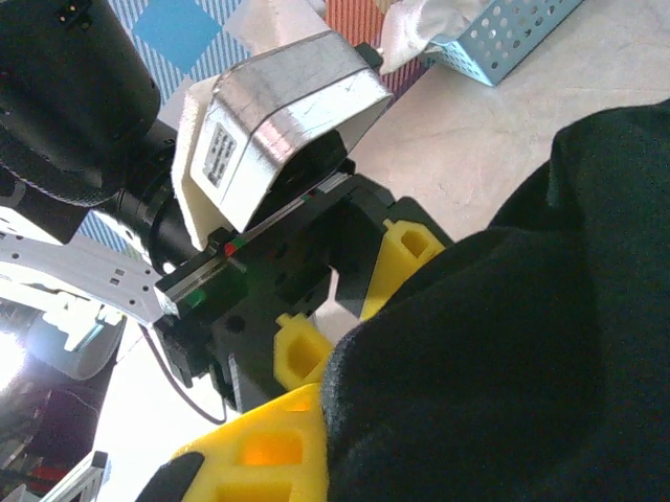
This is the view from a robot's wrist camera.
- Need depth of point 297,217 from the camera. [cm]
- approximately 15.4 centimetres
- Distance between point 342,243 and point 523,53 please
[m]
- approximately 0.414 metres
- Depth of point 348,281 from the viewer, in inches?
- approximately 7.3 inches
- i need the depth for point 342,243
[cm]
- approximately 17.6 centimetres
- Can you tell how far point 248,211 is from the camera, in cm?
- approximately 10.9 centimetres
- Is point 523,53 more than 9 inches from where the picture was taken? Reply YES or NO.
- YES
